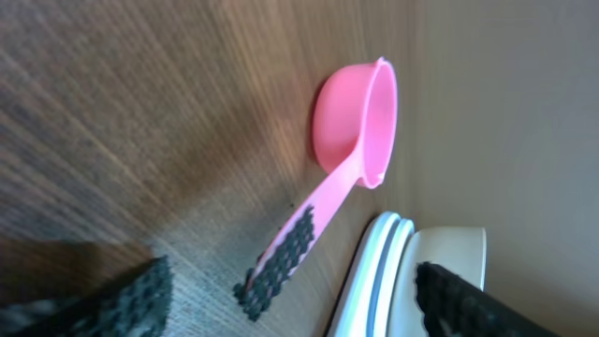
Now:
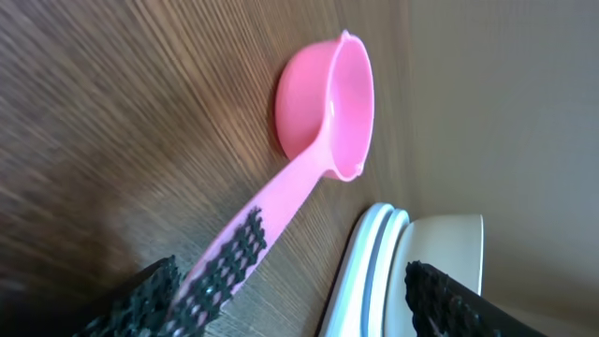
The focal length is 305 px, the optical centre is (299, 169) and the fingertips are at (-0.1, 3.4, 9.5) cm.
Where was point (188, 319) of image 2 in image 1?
[261, 291]
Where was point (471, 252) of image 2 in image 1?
[473, 263]
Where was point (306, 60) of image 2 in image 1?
[345, 81]
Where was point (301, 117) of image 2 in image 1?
[339, 131]
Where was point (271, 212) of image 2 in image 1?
[319, 210]
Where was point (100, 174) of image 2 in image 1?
[191, 170]
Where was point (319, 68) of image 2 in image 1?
[357, 90]
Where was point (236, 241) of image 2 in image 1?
[295, 232]
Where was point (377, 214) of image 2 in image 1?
[385, 223]
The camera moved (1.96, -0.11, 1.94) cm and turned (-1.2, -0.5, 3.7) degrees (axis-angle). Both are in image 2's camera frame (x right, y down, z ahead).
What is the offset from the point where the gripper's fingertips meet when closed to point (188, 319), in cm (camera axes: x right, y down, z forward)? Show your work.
Same point in image 1: (261, 291)
Lens distortion: small
With the camera's turn undone = (261, 291) rotated by (1.2, 0.5, -3.7) degrees = (272, 286)
Shift in x = 272 - 188 = 84 px
Pixels from centre = 272 - 299 = -27 px
Depth = (focal length × move right - pixels from centre × move ahead) / shift = (305 × 1.96 - (-27) × 1.94) / 84 = (597.8 - (-52.38)) / 84 = 650.18 / 84 = 7.7 cm
Right of the camera = (x - centre x) × depth / focal length = (188 - 299) × 7.7 / 305 = -2.8 cm
Down from the camera = (y - centre y) × depth / focal length = (319 - 169) × 7.7 / 305 = 3.8 cm
From the fingertips = (right, down, depth) - fingertips = (-2.8, 3.8, 7.7) - (-0.1, 3.4, 9.5) = (-2.7, 0.4, -1.8) cm
Would closing now pinch that exact spot? maybe
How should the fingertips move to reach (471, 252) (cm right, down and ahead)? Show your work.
Same point in image 1: (473, 263)
Lens distortion: small, but the shift is too small to rely on once the turn is undone
Estimated depth ≈ 22.5 cm
Right of the camera = (x - centre x) × depth / focal length = (471 - 299) × 22.5 / 305 = 12.7 cm
Down from the camera = (y - centre y) × depth / focal length = (252 - 169) × 22.5 / 305 = 6.1 cm
From the fingertips = (right, down, depth) - fingertips = (12.7, 6.1, 22.5) - (-0.1, 3.4, 9.5) = (12.8, 2.7, 13.0) cm
Would closing now pinch that exact spot? no
